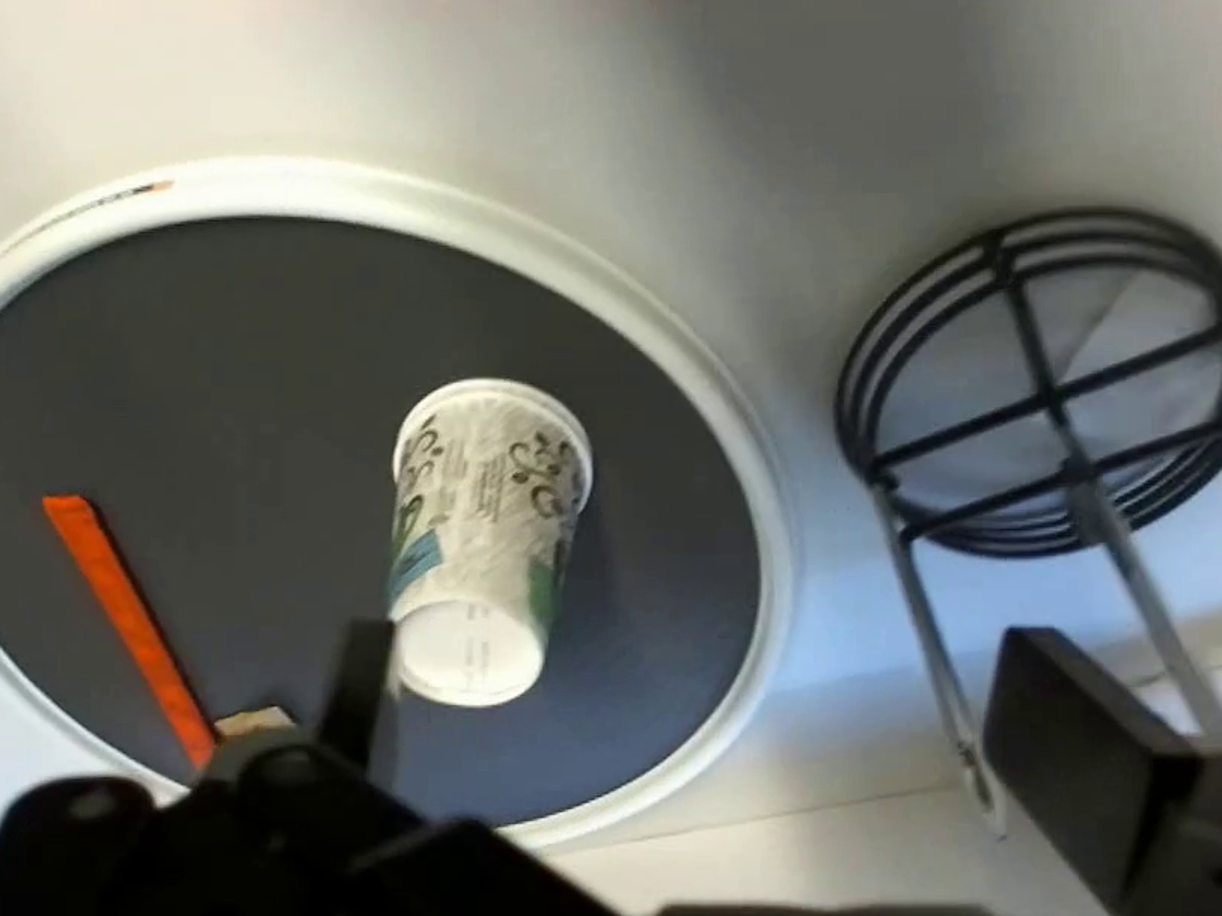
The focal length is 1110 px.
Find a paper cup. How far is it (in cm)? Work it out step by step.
Location: (493, 446)
Edge pixels: (392, 539), (570, 546)
Size in the image = sqrt((570 - 392)^2 + (546 - 539)^2) = 178 px
Physical size ≈ 7.2 cm
Distance = focal length * physical size / size in the image = 1110 * 7.2 / 178 = 44.9 cm
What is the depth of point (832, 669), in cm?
60.9
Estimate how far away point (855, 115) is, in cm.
41.2
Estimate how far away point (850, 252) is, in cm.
44.7
